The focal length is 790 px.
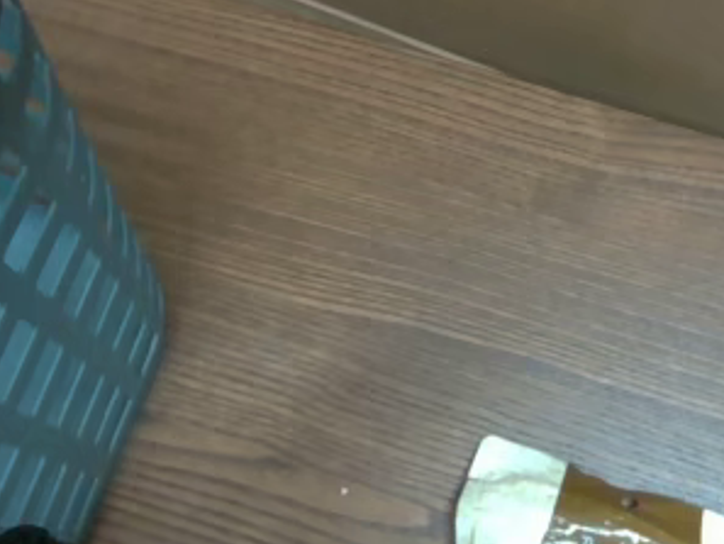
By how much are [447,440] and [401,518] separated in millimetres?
44

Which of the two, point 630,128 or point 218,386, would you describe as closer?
point 218,386

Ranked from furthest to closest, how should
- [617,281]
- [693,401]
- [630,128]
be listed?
[630,128], [617,281], [693,401]

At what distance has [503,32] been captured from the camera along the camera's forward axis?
1.538 ft

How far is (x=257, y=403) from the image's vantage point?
1.354ft

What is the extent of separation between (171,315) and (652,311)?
0.257m

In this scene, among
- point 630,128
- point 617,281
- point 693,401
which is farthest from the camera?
point 630,128

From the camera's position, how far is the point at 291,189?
45.9cm

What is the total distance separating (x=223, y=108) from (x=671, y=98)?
0.265 m

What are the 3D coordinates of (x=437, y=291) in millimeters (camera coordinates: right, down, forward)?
(42, 11, 427)

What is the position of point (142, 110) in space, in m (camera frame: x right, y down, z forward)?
(-0.128, -0.095, 0.488)

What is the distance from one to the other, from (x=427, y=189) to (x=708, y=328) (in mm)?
172

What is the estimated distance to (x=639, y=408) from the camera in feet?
1.286

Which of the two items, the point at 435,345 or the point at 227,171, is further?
the point at 227,171

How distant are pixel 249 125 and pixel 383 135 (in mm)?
79

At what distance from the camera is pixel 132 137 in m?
0.481

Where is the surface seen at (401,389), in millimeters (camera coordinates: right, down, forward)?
(21, 60, 408)

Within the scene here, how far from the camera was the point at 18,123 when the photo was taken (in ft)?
0.729

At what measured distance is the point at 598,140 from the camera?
0.453m

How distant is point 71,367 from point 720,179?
350 millimetres

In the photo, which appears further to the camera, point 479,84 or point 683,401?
point 479,84

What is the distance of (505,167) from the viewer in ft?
1.483

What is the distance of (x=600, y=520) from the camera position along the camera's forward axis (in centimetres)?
35.3
